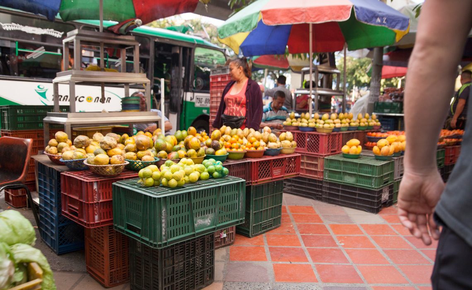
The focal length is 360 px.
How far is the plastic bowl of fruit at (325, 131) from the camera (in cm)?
575.0
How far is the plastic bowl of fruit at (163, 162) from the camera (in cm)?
343.9
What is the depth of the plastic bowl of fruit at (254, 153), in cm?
420.3
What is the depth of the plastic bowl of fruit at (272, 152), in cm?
439.5
